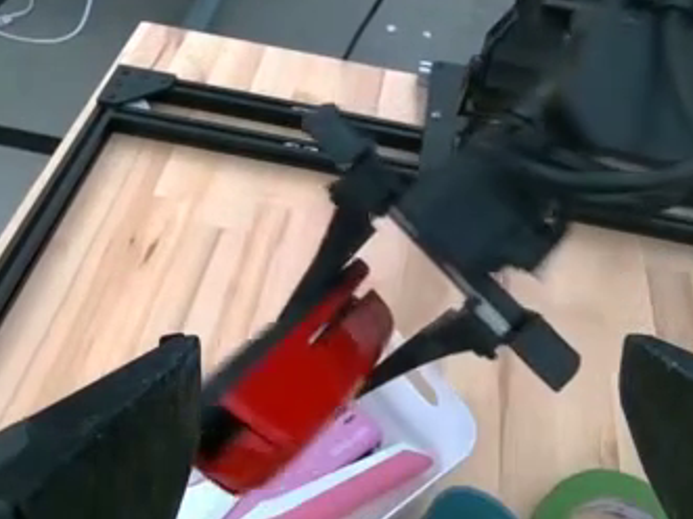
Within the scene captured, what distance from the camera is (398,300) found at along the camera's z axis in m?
0.579

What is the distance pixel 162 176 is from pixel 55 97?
1530 mm

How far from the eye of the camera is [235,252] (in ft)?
1.943

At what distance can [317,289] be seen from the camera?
346 millimetres

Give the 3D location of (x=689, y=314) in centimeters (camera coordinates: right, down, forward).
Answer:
(31.3, 5.1, 61.1)

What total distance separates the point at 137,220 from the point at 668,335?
1.579 feet

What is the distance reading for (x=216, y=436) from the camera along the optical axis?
267 mm

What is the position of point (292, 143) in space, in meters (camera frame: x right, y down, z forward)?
(-0.054, -0.115, 0.672)

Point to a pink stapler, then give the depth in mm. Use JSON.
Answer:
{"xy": [308, 497], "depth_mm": 428}

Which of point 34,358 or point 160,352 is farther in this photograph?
point 34,358

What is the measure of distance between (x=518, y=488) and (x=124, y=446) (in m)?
0.460

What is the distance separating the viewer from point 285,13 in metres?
2.358

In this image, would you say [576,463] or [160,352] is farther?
[576,463]

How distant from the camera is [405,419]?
1.548 ft

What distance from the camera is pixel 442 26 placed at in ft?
7.890

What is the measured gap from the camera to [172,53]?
0.754m

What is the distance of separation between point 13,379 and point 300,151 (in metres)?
0.323

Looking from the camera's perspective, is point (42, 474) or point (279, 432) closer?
point (42, 474)
